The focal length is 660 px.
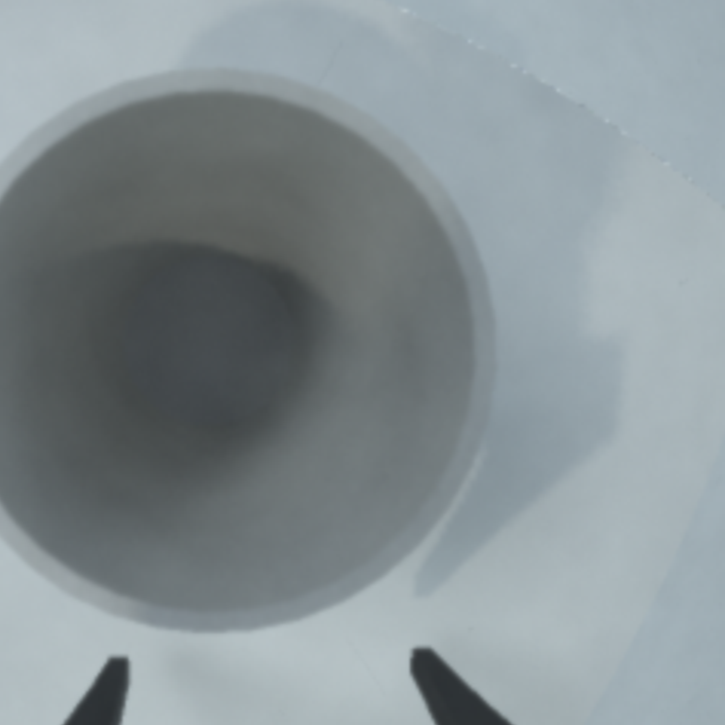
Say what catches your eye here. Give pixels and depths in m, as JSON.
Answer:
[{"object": "cup", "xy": [209, 368], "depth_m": 0.163}]

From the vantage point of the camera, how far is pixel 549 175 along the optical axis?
0.188m

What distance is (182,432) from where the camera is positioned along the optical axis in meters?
0.152

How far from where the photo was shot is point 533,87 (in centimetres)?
18.6

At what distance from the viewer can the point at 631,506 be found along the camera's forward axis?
201mm

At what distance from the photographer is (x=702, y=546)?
0.991 m

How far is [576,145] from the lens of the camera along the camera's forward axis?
0.190m

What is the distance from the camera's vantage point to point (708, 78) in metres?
0.954
